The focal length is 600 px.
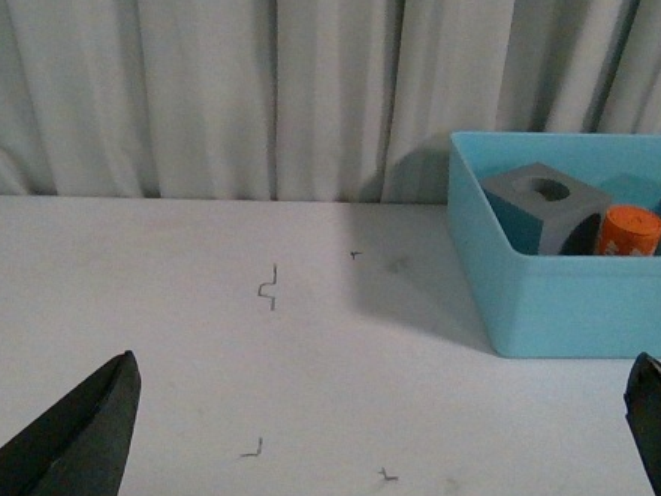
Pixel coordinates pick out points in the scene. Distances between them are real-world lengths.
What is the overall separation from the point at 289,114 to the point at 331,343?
0.251m

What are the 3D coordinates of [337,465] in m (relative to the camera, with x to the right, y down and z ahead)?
(0.004, 0.142, 0.395)

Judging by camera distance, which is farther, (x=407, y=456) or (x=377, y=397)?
(x=377, y=397)

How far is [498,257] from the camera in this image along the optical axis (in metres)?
0.464

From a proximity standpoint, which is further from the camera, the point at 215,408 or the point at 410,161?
the point at 410,161

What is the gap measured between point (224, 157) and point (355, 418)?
1.132ft

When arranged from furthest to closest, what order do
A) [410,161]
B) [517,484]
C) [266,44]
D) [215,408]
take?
1. [410,161]
2. [266,44]
3. [215,408]
4. [517,484]

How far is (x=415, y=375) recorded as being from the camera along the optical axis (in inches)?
18.37

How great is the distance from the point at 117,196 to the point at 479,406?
468 millimetres

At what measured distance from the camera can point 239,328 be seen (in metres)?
0.508

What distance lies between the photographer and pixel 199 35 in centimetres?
56.4

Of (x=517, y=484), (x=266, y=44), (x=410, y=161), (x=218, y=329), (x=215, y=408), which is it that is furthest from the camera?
(x=410, y=161)

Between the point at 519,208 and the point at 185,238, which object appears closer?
the point at 519,208

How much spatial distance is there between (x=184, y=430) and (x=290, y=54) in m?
0.359

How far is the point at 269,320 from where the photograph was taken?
518 mm

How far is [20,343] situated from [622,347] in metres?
0.485

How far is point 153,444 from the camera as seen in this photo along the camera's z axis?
406 millimetres

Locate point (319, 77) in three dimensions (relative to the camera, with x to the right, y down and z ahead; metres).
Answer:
(-0.011, -0.169, 0.590)

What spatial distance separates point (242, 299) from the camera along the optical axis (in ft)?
1.774

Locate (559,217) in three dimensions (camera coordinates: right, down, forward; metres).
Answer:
(0.192, -0.026, 0.507)

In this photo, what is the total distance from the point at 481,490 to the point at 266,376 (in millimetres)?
174

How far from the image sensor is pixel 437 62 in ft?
1.886

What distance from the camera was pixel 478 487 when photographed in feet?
1.260
